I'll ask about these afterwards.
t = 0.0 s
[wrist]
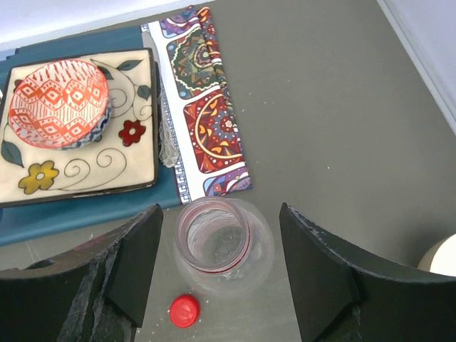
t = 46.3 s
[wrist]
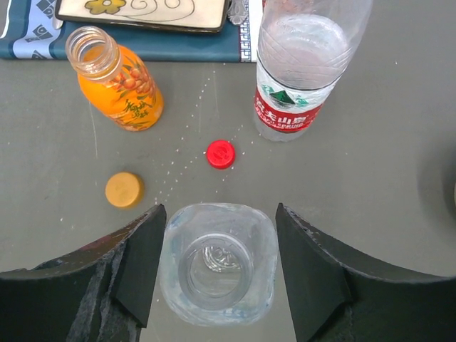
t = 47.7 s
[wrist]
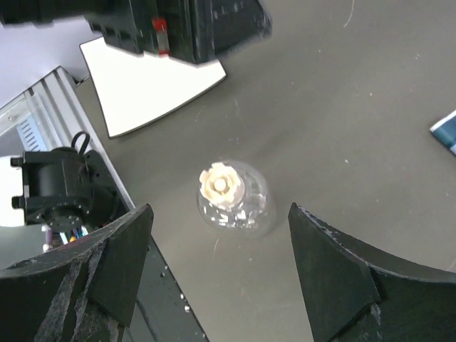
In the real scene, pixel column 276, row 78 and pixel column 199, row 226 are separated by 255 millimetres, point to point.
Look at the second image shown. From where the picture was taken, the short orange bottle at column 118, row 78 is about 240 millimetres away.
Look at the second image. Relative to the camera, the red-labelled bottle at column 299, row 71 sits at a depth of 175 millimetres.
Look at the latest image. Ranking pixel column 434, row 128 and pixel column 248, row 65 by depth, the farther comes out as pixel column 248, row 65.
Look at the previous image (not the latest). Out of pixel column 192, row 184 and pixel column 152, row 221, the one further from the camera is pixel column 192, row 184.
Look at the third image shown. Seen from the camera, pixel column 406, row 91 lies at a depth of 386 millimetres.
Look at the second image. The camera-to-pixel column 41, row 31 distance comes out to 358 millimetres.
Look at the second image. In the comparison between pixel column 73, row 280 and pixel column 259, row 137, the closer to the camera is pixel column 73, row 280.
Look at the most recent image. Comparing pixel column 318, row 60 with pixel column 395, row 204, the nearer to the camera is pixel column 395, row 204.
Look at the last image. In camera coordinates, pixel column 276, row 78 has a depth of 435 millimetres.
